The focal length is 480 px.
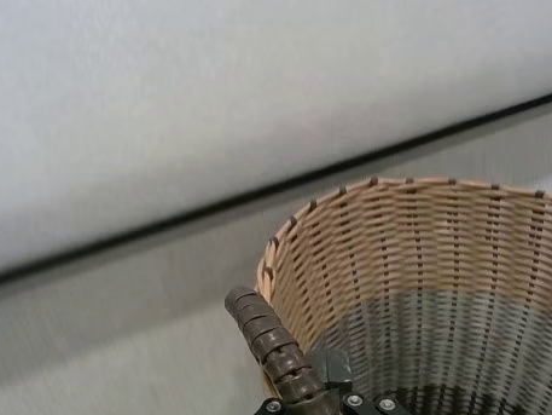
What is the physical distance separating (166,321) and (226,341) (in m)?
0.079

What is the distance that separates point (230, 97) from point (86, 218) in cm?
17.4

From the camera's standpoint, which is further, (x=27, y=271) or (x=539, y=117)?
(x=539, y=117)

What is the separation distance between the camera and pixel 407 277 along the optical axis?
47.7cm

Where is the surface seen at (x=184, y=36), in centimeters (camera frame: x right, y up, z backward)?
(-8.0, 14.9, -42.1)

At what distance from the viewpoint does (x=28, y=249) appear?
0.434m

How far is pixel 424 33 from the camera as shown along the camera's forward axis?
49.8cm

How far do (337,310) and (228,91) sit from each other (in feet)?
0.746

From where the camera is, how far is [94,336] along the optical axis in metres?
0.507

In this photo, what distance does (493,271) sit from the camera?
455 mm

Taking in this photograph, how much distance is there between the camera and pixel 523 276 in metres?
0.438

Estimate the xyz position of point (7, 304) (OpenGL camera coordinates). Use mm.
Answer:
(-260, -94, -466)

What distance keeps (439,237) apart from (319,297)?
0.476 feet

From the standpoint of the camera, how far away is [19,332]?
47.9 cm

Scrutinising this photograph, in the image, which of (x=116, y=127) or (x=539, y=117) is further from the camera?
(x=539, y=117)

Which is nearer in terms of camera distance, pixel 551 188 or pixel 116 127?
pixel 116 127

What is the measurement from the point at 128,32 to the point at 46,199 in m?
0.162

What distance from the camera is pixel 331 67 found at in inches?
18.72

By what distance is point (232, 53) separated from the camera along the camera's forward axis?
0.439 m

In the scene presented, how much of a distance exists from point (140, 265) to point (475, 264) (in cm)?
34.1

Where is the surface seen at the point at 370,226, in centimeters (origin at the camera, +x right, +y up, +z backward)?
(8.9, -1.8, -44.1)
